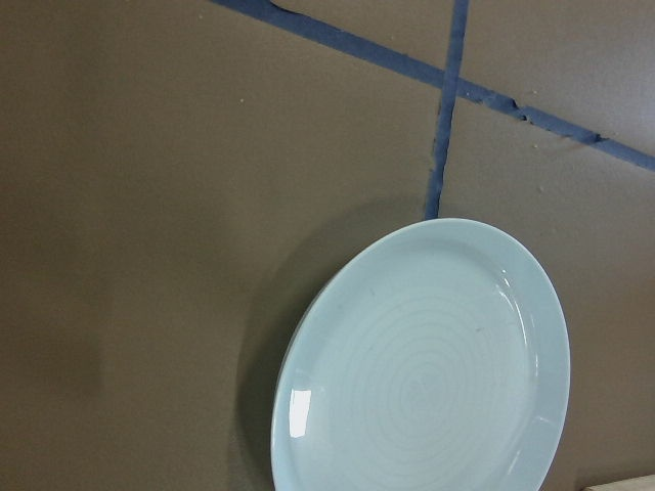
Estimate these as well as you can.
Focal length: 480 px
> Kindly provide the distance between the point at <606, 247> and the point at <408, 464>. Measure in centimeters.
20.1 centimeters
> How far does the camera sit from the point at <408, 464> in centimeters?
25.0 centimeters
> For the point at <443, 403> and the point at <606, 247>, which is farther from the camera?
the point at <606, 247>
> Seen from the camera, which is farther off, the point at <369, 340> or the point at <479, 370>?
the point at <479, 370>
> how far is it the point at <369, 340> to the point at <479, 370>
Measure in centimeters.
7.9 centimeters
